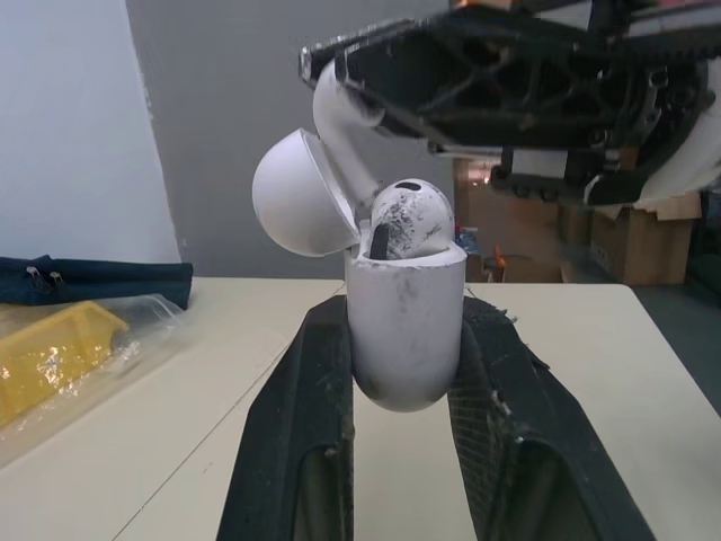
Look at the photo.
Which of the point at (676, 109) and the point at (452, 333) is at the greater distance from the camera?
Answer: point at (676, 109)
Depth of the point at (355, 331) from the viewer in m? Just the number.
Answer: 0.078
Compare the depth of the point at (152, 166) and the point at (425, 200); which is closer to the camera?
Answer: point at (425, 200)
At what distance from the camera does the point at (430, 317) appear in m? Just the number.
Answer: 0.072
